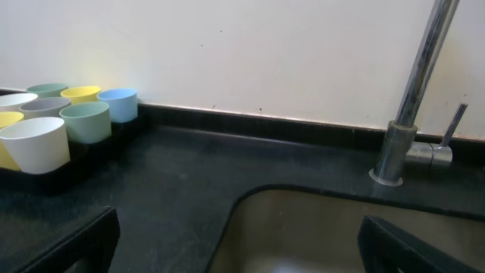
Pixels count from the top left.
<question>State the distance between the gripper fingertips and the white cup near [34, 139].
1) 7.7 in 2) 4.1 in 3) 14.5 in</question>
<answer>3) 14.5 in</answer>
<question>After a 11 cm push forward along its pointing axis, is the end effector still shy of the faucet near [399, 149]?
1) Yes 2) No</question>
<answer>1) Yes</answer>
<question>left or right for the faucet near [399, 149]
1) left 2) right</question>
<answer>2) right</answer>
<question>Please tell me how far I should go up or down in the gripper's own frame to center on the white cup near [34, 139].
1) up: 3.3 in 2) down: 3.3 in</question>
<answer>2) down: 3.3 in</answer>
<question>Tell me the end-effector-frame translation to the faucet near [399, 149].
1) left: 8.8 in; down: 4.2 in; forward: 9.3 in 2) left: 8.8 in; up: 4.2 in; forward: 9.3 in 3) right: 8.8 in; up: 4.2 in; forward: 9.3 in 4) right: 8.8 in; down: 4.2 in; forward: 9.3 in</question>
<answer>4) right: 8.8 in; down: 4.2 in; forward: 9.3 in</answer>
